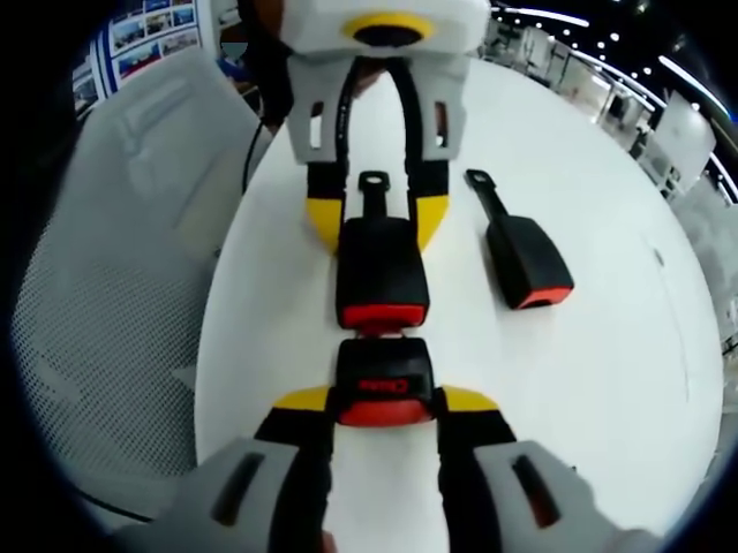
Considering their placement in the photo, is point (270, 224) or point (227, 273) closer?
point (227, 273)

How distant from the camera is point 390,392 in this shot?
106 millimetres

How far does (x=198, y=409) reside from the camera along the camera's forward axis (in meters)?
0.112

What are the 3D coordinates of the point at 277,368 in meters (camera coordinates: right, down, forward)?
(-0.059, 0.051, 0.131)

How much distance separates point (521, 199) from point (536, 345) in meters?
0.151

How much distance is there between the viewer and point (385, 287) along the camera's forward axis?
124mm

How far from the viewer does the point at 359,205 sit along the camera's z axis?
194 millimetres

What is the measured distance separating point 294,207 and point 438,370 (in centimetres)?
16.8

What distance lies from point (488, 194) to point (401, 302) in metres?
0.150

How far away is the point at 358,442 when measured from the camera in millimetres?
111

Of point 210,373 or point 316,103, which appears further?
point 210,373

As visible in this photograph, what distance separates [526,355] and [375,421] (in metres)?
0.105

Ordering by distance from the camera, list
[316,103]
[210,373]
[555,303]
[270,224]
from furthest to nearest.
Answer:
1. [270,224]
2. [555,303]
3. [210,373]
4. [316,103]

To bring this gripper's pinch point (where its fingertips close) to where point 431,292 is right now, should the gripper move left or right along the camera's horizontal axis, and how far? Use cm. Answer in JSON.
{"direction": "right", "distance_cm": 3.3}

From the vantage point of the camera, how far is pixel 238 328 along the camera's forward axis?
14.2cm

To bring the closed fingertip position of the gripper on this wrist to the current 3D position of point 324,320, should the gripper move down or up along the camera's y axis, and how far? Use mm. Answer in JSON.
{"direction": "up", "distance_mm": 38}

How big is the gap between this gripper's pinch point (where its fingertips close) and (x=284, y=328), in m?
0.071

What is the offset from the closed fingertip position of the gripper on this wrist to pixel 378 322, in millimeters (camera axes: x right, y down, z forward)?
(-2, -40, 4)

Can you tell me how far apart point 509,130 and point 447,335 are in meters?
0.368

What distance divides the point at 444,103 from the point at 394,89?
40.6cm

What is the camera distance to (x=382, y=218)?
0.155 metres

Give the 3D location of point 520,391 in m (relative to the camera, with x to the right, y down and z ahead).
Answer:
(0.091, 0.069, 0.123)

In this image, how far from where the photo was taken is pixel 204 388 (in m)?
0.120

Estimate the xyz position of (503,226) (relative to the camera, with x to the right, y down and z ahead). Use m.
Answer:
(0.092, -0.040, 0.157)

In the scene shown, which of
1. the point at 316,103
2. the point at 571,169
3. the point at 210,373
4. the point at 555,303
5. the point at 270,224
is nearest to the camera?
the point at 316,103

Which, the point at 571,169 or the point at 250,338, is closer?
the point at 250,338

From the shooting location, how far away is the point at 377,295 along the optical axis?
12.2cm
